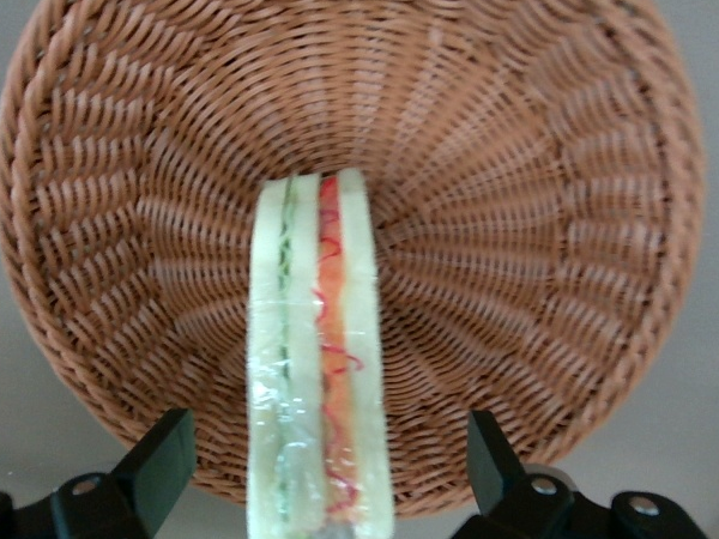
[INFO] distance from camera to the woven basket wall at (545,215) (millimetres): 231
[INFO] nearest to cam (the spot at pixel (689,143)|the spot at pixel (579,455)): spot at pixel (689,143)
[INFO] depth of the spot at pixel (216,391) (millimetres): 264
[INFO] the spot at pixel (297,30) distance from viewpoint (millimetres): 204
